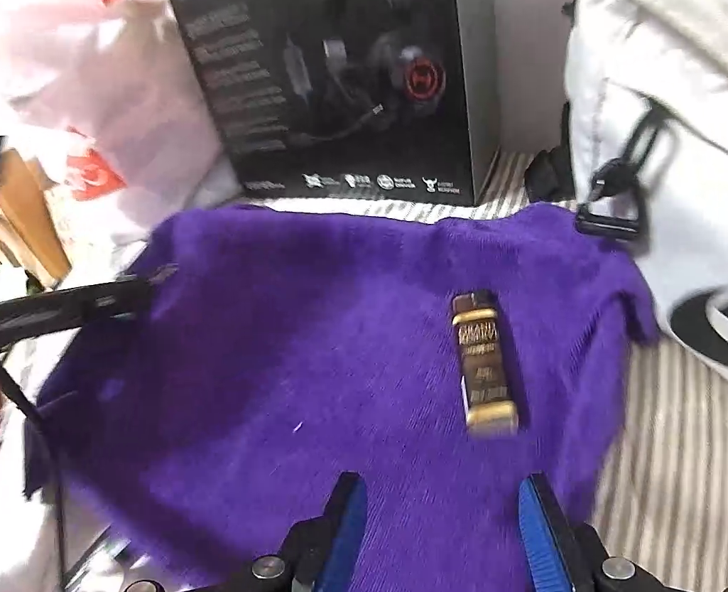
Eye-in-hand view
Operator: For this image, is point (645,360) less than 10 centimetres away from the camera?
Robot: No
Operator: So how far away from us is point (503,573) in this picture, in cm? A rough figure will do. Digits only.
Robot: 14
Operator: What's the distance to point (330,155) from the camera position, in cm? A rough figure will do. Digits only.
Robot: 32
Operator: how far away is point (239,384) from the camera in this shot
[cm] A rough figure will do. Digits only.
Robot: 24
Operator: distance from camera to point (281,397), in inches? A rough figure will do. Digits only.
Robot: 9
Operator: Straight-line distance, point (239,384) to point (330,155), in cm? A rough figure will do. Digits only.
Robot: 18
